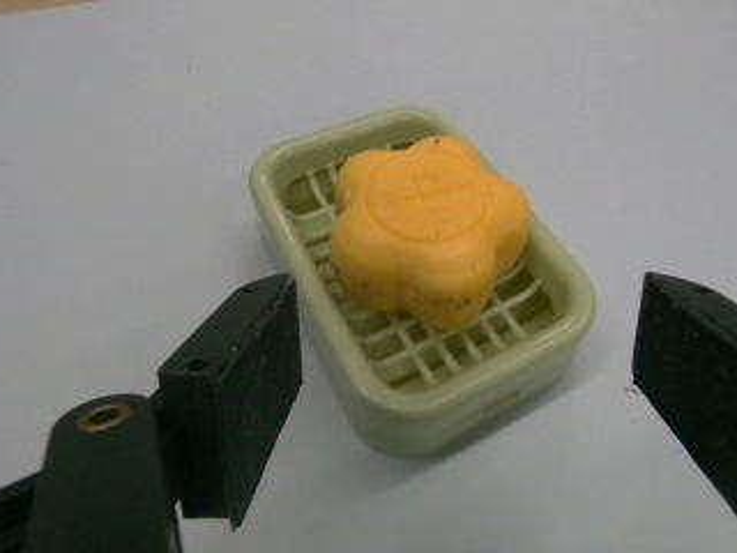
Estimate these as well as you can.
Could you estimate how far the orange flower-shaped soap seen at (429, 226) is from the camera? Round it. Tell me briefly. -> 6 in or so.
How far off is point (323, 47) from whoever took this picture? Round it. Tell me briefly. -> Roughly 11 in from the viewpoint.
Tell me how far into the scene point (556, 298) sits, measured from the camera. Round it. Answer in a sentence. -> I'd say 6 in.
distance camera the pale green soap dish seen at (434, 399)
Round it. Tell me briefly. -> 5 in or so.
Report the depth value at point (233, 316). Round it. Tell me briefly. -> Looks like 3 in.
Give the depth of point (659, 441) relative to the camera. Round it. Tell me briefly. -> 6 in or so.
